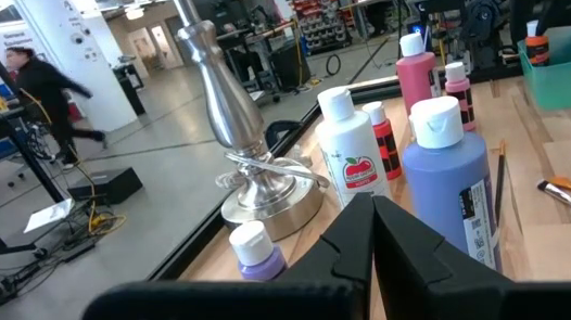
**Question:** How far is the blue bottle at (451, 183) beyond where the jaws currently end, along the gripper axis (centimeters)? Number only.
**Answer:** 9.1

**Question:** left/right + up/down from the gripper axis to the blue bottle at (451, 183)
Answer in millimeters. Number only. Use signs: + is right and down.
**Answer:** [55, 36]

